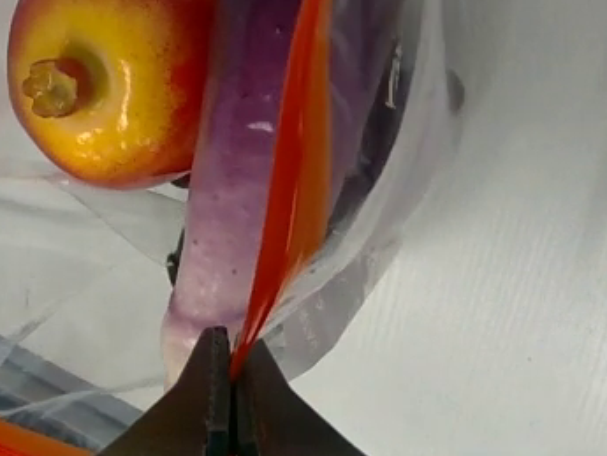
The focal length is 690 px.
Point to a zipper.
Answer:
(299, 92)

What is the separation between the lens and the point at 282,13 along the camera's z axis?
0.528 ft

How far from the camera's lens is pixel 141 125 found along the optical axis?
0.19m

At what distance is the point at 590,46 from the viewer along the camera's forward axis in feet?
0.88

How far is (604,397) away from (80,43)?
0.815 feet

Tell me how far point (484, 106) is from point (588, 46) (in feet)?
0.14

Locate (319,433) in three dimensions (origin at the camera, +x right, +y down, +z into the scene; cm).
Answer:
(0.2, 2.7, 8.9)

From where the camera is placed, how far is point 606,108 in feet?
0.89

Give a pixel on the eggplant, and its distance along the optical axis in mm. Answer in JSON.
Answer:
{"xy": [238, 164], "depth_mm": 163}

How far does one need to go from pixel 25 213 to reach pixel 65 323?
7.7 cm

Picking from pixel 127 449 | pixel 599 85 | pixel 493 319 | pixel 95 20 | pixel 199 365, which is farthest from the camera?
pixel 493 319

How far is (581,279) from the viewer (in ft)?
0.95

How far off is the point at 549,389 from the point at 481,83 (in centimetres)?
13.4

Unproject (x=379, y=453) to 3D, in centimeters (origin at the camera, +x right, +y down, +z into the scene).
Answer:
(3.8, 11.6, 35.4)

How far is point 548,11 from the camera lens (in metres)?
0.27

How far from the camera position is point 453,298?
0.32 metres

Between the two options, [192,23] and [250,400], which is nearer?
[250,400]

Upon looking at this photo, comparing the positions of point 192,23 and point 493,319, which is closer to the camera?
point 192,23

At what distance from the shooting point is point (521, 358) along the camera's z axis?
0.31 meters
